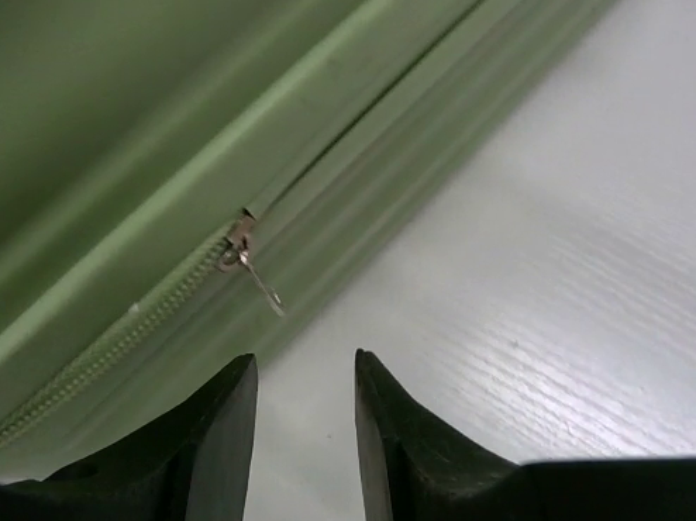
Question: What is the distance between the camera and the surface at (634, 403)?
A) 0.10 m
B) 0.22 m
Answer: B)

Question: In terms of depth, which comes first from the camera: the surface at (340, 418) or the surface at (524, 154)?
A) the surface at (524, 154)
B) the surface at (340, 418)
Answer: B)

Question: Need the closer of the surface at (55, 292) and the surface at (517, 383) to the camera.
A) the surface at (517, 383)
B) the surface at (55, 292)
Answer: B)

